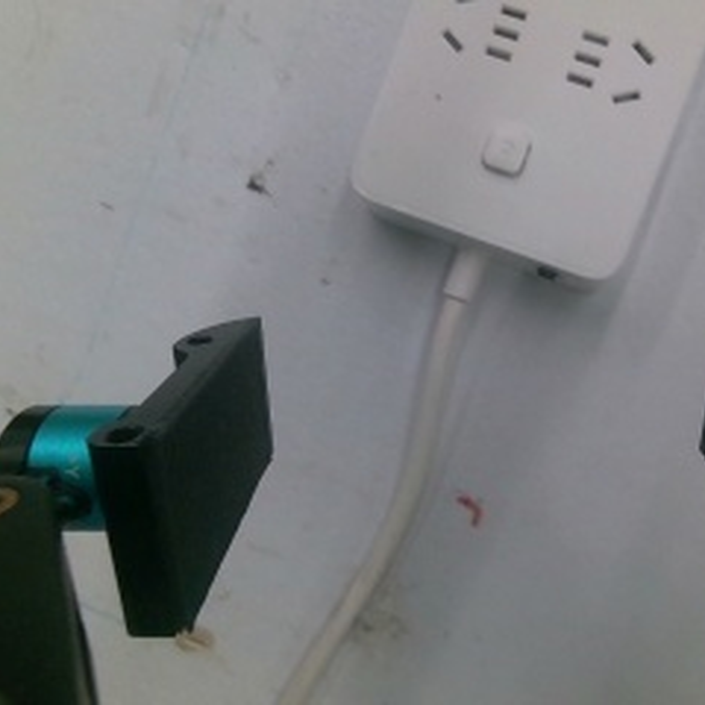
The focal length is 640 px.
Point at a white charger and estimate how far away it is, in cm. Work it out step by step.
Position in the image: (539, 89)
Edge pixels: (397, 52), (668, 152)
Size in pixels = sqrt((668 - 397)^2 + (152 - 52)^2) = 289 px
Real size: about 8.5 cm
Distance = focal length * real size / size in pixels = 640 * 8.5 / 289 = 18.8 cm
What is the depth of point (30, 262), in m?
0.24
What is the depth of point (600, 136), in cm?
18.4
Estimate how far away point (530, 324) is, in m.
0.21
